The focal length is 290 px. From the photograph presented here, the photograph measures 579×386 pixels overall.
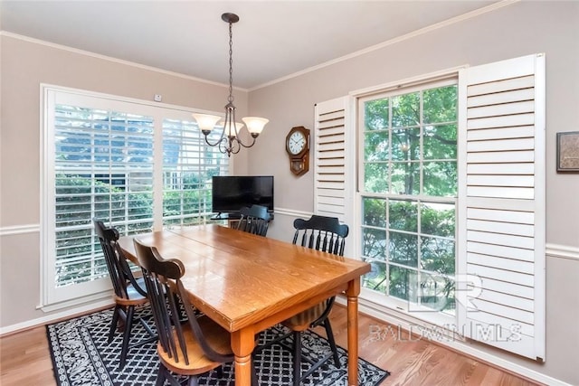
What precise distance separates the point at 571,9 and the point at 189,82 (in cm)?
350

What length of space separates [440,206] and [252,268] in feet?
5.54

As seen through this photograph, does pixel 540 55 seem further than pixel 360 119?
No

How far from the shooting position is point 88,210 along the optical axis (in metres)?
2.88

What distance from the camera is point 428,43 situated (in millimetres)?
2404

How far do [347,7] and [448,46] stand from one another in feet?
2.85

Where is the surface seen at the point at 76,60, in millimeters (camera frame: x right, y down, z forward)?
(-2070, -1292, 2826)

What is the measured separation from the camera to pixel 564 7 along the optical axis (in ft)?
5.95

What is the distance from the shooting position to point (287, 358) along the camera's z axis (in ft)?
7.21

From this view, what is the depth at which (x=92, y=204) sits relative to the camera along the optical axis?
9.49 ft

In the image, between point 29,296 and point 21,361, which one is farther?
point 29,296

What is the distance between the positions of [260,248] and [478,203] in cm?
163

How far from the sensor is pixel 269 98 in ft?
12.7

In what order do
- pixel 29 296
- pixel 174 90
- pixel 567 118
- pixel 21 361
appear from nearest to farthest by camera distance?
pixel 567 118 → pixel 21 361 → pixel 29 296 → pixel 174 90

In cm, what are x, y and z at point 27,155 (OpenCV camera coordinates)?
(-236, -34, 262)

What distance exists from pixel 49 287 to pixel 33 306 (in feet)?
0.66

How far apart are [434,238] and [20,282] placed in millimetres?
3695

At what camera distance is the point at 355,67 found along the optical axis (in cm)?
291

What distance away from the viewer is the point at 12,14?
7.29 ft

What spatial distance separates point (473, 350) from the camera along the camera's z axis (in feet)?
7.26

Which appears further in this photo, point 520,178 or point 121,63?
point 121,63

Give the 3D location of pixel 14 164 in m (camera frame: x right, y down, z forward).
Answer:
(-2.41, -0.25, 2.56)

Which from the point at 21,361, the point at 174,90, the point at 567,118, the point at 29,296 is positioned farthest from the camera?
the point at 174,90
